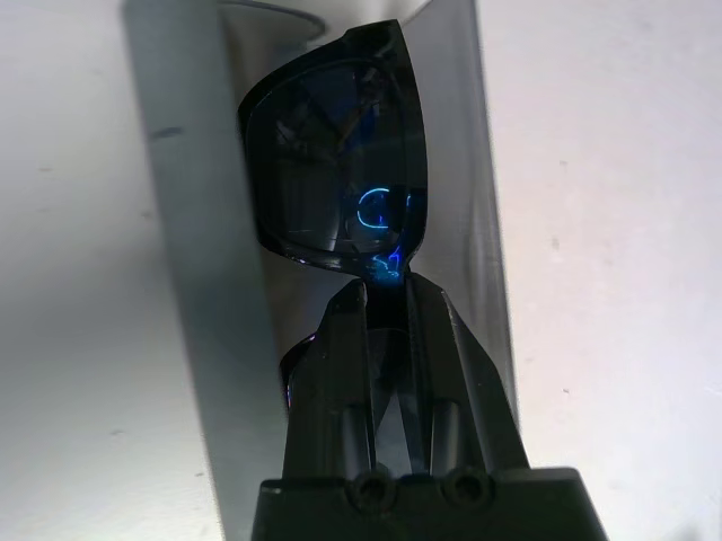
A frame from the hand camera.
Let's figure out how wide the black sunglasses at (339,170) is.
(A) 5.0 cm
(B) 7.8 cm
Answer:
A
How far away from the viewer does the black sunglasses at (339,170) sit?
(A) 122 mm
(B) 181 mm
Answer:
A
